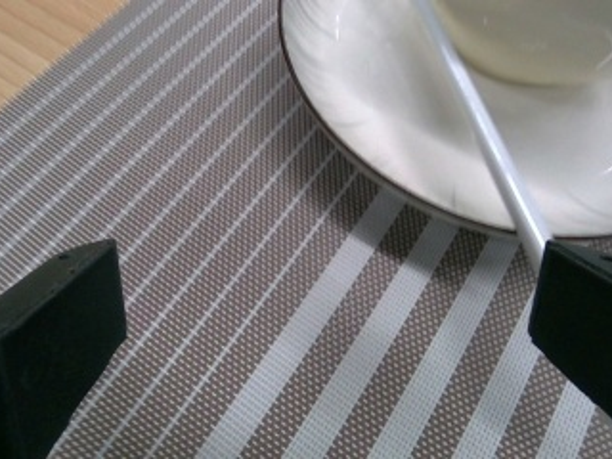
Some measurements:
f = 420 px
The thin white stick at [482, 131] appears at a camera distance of 16.4cm.
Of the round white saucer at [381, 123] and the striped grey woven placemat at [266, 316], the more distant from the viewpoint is the round white saucer.
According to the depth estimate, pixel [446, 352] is 14.7cm from the camera.
